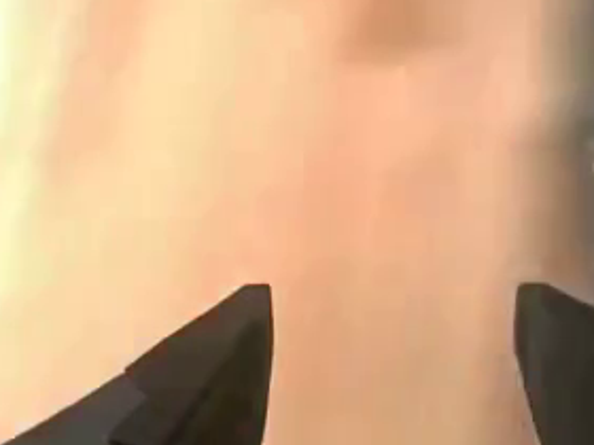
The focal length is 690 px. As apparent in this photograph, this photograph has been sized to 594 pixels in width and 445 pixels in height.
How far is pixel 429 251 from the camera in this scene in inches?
9.69

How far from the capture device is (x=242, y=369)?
0.083 metres

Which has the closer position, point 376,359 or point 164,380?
point 164,380

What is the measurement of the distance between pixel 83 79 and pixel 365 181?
0.413 feet

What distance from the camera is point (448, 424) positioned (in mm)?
236

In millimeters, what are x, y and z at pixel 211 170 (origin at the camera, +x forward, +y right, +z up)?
(269, -33, 20)

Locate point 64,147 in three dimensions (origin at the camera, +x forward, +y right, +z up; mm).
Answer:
(285, -94, 31)

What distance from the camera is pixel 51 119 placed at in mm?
288

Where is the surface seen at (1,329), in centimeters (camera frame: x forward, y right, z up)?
(27.9, -11.6, -4.2)

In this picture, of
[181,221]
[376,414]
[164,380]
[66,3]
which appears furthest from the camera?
[66,3]

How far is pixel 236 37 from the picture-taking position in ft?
0.902

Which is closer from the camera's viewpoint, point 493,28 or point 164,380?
point 164,380

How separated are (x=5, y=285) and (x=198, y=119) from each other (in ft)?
0.333

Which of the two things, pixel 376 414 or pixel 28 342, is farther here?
pixel 28 342

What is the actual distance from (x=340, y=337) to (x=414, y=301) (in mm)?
30

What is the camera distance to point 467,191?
0.246m

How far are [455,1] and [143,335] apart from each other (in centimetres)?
17.4

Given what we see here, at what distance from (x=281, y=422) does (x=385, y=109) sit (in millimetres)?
121

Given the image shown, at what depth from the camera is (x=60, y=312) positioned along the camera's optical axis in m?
0.275

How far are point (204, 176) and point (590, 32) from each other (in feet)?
0.508

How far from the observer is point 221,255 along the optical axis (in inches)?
10.37

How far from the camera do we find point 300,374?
250 mm

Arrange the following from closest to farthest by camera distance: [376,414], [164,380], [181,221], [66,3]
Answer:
[164,380] → [376,414] → [181,221] → [66,3]
